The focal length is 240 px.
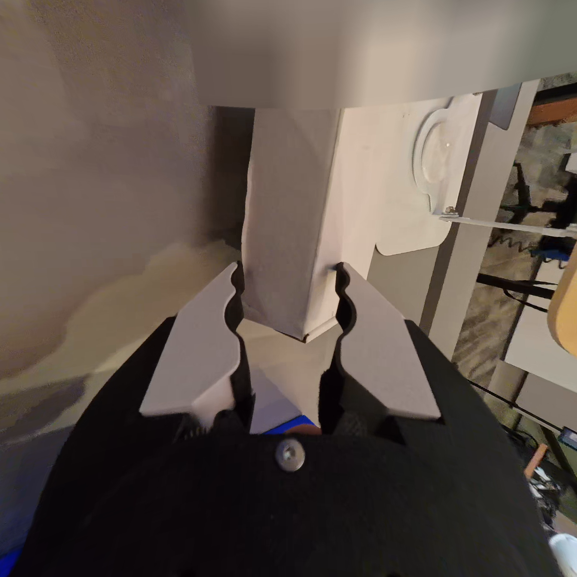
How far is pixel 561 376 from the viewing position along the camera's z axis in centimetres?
329.9

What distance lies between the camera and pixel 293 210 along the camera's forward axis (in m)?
0.125

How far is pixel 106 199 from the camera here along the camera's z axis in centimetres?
13.8

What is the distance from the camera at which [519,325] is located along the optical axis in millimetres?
3607

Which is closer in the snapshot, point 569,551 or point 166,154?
point 166,154

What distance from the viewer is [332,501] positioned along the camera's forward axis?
0.043 meters

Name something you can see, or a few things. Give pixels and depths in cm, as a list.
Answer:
- box [281, 218]: 12.9 cm

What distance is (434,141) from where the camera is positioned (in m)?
0.265

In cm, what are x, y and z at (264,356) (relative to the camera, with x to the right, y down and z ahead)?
(-2.3, 6.8, 24.0)

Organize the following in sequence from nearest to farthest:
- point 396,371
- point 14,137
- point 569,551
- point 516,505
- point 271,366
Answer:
point 516,505
point 396,371
point 14,137
point 271,366
point 569,551

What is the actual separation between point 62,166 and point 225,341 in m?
0.132

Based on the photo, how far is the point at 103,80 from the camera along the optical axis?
123 millimetres

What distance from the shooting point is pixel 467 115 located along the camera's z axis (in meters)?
0.294

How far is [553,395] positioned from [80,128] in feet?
18.848

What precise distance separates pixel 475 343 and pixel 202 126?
3.743 metres

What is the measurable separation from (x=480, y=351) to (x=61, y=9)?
4.168 m

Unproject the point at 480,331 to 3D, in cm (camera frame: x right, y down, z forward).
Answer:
(233.7, 52.8, 294.4)

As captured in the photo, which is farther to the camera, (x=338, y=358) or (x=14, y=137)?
(x=14, y=137)
